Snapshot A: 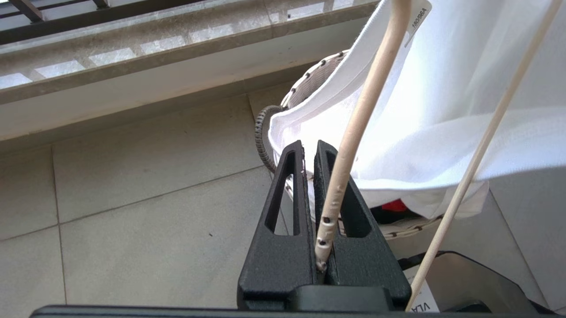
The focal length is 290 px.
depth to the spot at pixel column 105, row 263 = 0.781 metres
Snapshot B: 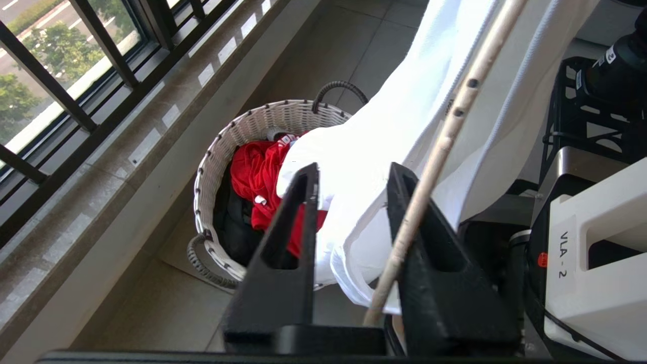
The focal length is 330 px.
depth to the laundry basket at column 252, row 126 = 0.693 metres
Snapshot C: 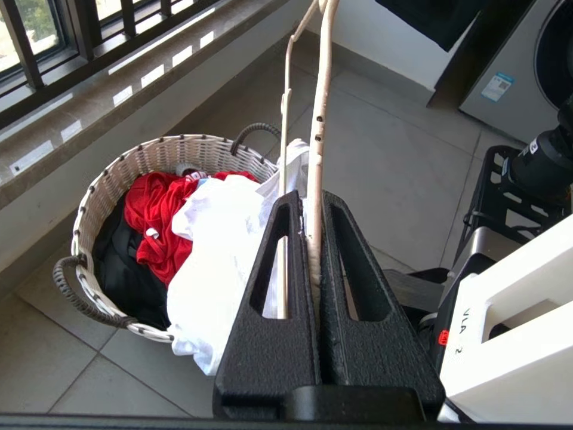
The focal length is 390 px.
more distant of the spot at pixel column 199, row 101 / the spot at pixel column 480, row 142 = The spot at pixel column 480, row 142
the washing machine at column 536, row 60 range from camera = 1.254 metres
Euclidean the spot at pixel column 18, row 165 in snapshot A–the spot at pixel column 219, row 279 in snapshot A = 0.688 metres
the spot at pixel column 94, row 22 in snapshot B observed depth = 0.576 metres
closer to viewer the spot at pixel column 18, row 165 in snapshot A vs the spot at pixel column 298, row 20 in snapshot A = The spot at pixel column 298, row 20 in snapshot A
